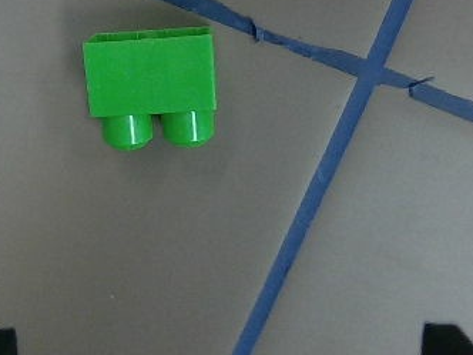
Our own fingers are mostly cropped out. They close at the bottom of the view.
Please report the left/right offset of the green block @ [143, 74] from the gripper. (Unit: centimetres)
Should be 2.4 cm to the left.
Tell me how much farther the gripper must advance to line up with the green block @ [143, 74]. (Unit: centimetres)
Around 16.4 cm to go.
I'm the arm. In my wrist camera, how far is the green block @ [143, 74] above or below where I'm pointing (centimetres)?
5.8 cm up in the wrist view.
